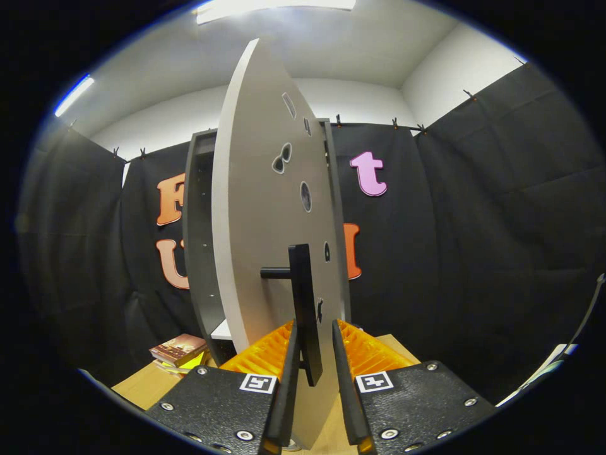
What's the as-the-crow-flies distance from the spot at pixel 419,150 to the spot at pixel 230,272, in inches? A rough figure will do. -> Around 55 inches, point to point.
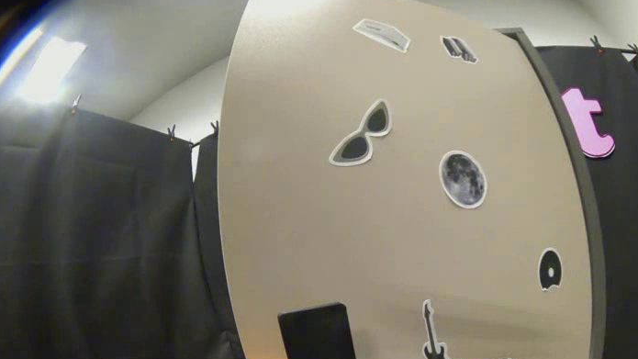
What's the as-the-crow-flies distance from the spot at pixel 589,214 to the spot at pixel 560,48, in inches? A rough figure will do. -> Around 41 inches, point to point.
